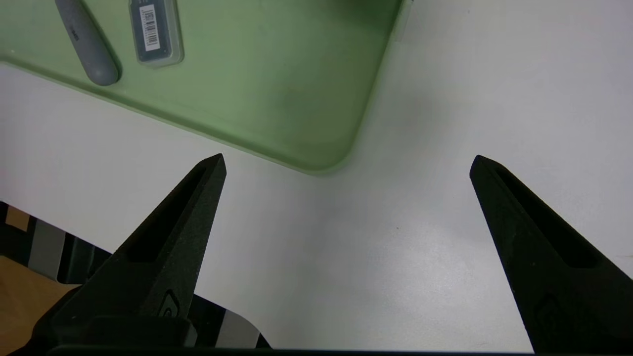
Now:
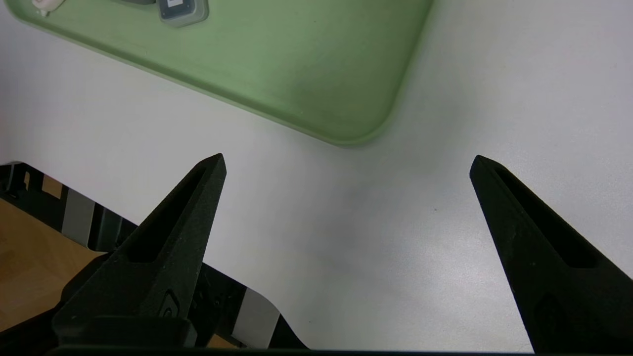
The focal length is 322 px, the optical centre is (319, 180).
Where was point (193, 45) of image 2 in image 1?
[170, 84]
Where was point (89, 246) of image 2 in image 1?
[58, 279]
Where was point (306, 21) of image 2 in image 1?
[275, 63]
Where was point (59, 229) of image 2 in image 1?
[25, 264]
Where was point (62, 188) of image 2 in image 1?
[29, 220]
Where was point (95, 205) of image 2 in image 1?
[65, 238]
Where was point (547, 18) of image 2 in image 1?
[479, 63]
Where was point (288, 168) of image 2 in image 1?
[263, 195]
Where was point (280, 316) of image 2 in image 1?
[259, 336]
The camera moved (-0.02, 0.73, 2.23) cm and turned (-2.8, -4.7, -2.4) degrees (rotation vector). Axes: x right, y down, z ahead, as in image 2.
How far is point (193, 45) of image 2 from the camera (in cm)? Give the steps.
In image 1: (170, 84)
Lens distortion: small
Corrected for the turn = (170, 84) rotated by (2.8, 4.7, 2.4) degrees = (203, 65)
Disparity in y = 65 - 45 = 20 px
Pixels from centre = 65 - 180 = -115 px
Depth = (focal length · move down - pixels from centre · move ahead) / disparity = (322 · 0.73 - (-115) · 2.23) / 20 = (235.06 - (-256.45)) / 20 = 491.51 / 20 = 24.6 cm
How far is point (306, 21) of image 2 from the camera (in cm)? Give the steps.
In image 1: (275, 63)
Lens distortion: small
Corrected for the turn = (275, 63) rotated by (2.8, 4.7, 2.4) degrees = (306, 45)
Disparity in y = 45 - 21 = 24 px
Pixels from centre = 45 - 180 = -135 px
Depth = (focal length · move down - pixels from centre · move ahead) / disparity = (322 · 0.73 - (-135) · 2.23) / 24 = (235.06 - (-301.05)) / 24 = 536.11 / 24 = 22.3 cm
